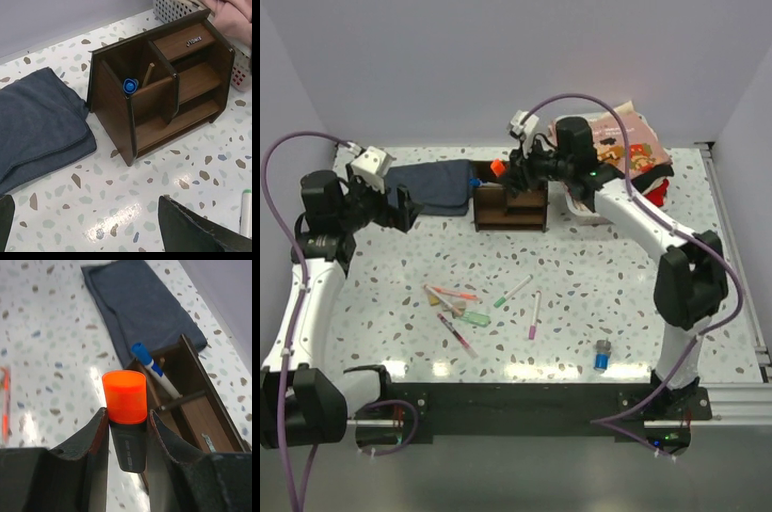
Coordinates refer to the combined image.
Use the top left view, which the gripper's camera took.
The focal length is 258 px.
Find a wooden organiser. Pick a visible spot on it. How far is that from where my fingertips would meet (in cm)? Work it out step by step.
Where the fingertips would meet: pixel (85, 200), depth ≈ 14.8 cm
Wooden organiser: pixel (115, 110), depth ≈ 36.6 cm
Ahead = object depth − fingertip depth = 36.6 − 14.8 = 21.8 cm
Right of the fingertips ≈ 3.1 cm
Down from the fingertips ≈ -9.2 cm
Straight-line distance = √(ahead² + right² + down²) = √(21.8² + 3.1² + (-9.2)²) = 23.9 cm
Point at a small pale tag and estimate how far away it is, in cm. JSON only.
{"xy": [194, 41], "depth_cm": 36.8}
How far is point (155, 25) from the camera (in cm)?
56.8
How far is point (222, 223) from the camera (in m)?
0.395
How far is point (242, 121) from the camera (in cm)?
47.3
